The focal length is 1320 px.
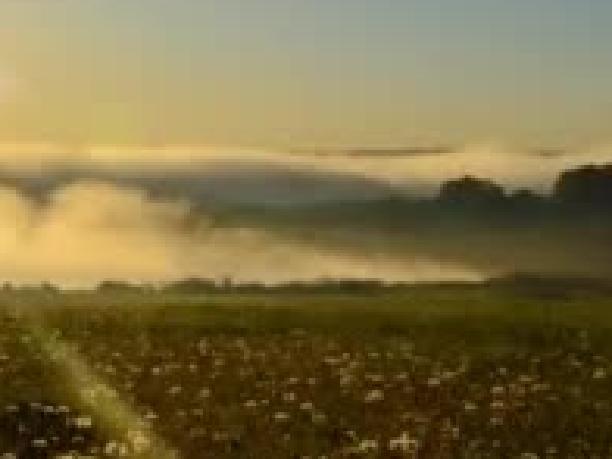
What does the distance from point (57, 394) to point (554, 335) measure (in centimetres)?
2046

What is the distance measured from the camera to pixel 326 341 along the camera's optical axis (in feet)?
98.3

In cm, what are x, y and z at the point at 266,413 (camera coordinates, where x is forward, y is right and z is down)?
(1419, -40, 197)

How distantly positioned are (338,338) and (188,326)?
6775mm

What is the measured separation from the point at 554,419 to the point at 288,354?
11916mm

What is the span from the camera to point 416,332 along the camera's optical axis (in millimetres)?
37019

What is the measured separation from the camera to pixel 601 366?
21.1 metres

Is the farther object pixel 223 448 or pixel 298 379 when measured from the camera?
pixel 298 379

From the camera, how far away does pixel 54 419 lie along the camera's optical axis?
13.5 meters

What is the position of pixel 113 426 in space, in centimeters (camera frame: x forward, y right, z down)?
(1315, -185, 192)

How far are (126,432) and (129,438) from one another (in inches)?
26.7

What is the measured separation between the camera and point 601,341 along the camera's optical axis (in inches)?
1212

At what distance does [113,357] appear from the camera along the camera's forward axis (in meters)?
23.8

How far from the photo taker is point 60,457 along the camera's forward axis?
10.2 metres

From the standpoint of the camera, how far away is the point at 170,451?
434 inches

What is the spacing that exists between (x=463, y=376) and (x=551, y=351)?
823cm

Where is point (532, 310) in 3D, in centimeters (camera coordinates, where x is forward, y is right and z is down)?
(5949, 1032, 372)

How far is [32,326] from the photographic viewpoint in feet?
117

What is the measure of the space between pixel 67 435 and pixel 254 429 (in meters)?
1.70
